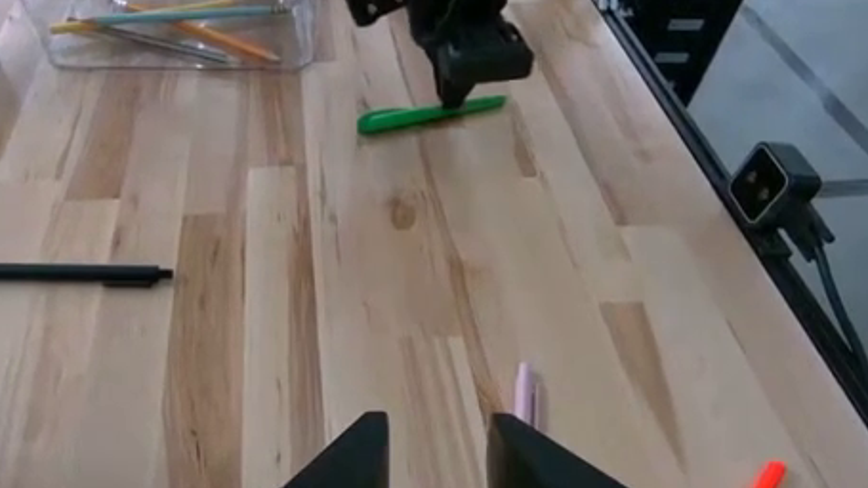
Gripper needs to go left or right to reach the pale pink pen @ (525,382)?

Right.

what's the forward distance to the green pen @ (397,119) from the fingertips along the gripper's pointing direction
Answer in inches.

16.8 inches.

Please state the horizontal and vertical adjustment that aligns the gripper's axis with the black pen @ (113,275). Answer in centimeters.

Left 18.5 centimeters, down 4.0 centimeters.

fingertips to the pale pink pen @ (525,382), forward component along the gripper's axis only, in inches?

9.3 inches.

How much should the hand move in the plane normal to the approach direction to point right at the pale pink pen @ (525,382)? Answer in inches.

Right 2.7 inches, down 3.7 inches.

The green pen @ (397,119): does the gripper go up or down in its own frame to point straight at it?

Up.

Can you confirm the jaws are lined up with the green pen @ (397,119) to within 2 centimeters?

No.

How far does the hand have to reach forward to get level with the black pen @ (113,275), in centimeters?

27.8 centimeters.

